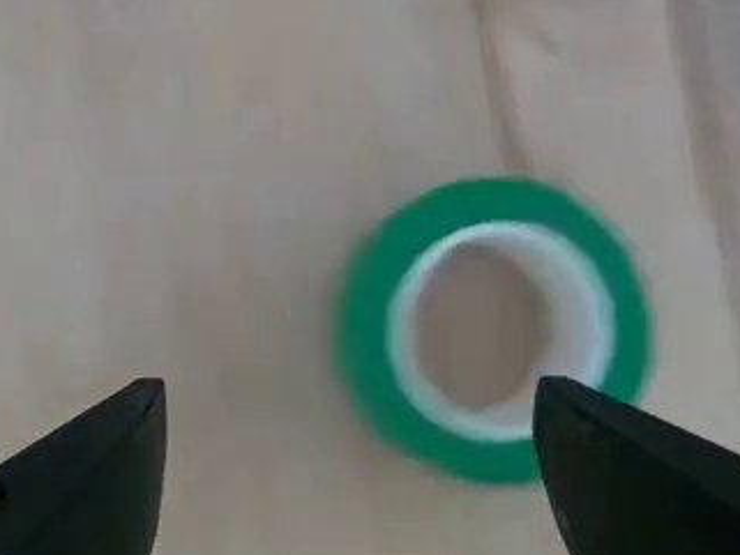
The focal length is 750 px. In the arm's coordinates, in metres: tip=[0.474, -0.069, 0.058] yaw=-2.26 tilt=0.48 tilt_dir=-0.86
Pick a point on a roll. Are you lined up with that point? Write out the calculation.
Roll: at (489, 328)
Spot straight below the gripper: (303, 391)
Offset right in the picture: about 0.042 m
Offset up in the picture: about 0.014 m
Picture right, in the arm's axes = (cos(yaw), sin(yaw)) = (cos(-2.26), sin(-2.26)) = (-0.636, -0.772)
Picture up, in the arm's axes = (-sin(yaw), cos(yaw)) = (0.772, -0.636)
Move = offset right * picture right + offset up * picture up = 0.042 * (-0.636, -0.772) + 0.014 * (0.772, -0.636) = (-0.016, -0.041) m
Goal = tip + move = (0.474, -0.069) + (-0.016, -0.041) = (0.458, -0.110) m
Distance to move = sqrt((-0.016)^2 + (-0.041)^2) = 0.044 m
Lined up (within 0.02 m)? 0.044 >= 0.02, so no
